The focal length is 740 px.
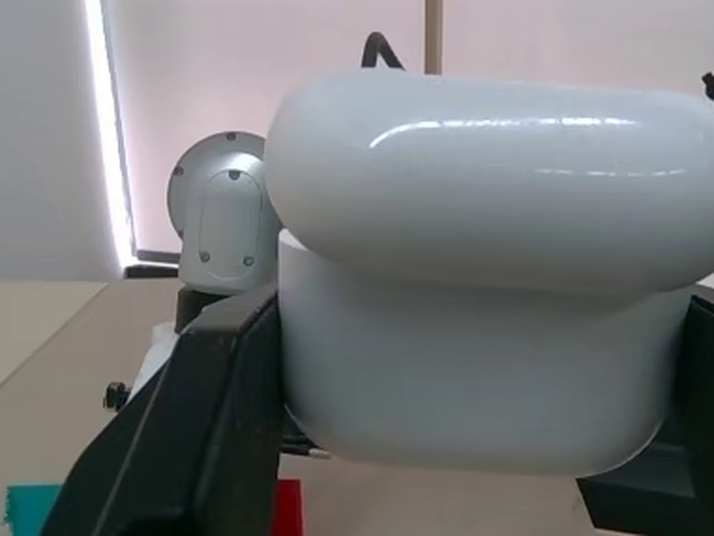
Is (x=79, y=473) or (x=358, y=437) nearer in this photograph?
(x=79, y=473)

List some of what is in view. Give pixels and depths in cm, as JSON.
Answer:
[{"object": "white case", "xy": [506, 285], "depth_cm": 8.0}]

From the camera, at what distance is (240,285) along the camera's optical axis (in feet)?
1.101

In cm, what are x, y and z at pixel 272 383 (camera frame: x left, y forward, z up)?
(1.0, 9.2, -1.4)

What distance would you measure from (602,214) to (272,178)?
0.034m

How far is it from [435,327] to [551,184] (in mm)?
23

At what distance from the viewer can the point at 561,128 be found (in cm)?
7.3

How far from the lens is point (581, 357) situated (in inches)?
3.38

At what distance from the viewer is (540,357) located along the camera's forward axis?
0.284 ft

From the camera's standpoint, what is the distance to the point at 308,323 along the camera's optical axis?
0.292ft

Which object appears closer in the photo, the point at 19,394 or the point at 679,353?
the point at 679,353

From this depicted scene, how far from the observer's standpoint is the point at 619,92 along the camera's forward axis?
0.077m

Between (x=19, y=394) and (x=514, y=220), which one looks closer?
(x=514, y=220)

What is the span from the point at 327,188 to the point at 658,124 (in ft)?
0.112

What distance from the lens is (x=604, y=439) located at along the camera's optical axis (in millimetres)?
88

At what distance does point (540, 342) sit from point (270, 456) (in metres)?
0.035

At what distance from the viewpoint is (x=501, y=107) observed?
0.074m

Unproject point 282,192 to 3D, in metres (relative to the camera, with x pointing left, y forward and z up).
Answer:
(0.008, 0.078, 0.008)
